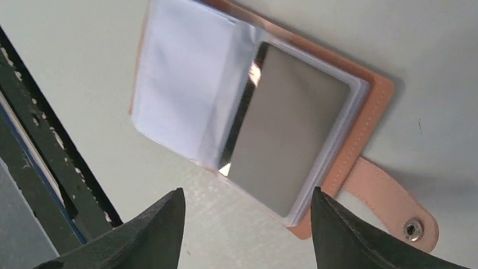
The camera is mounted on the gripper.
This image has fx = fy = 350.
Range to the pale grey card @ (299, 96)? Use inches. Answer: approximately 7.1 in
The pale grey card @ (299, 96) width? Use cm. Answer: approximately 4.6 cm
